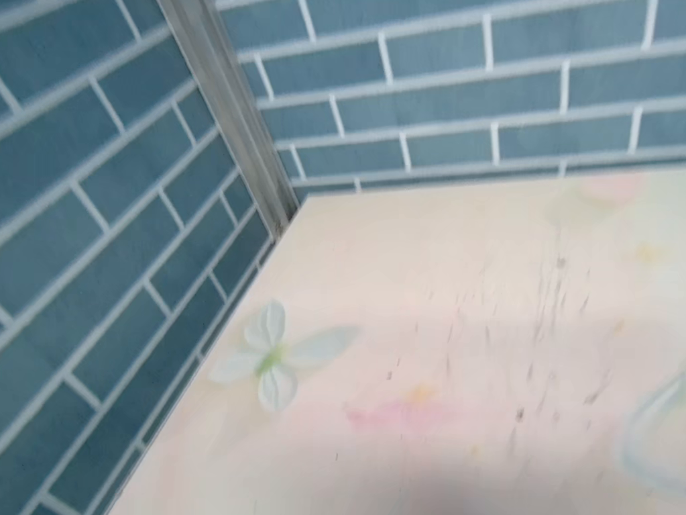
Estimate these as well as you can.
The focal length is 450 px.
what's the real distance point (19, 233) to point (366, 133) 29.1 centimetres
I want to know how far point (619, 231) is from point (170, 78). 41.5 centimetres
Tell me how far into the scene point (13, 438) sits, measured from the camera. 32.6 centimetres
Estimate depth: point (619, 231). 33.6 centimetres
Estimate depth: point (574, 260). 32.6 centimetres
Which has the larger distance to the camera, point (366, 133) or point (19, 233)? point (366, 133)
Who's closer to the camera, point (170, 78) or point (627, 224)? point (627, 224)
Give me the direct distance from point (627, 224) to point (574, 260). 6.0 centimetres
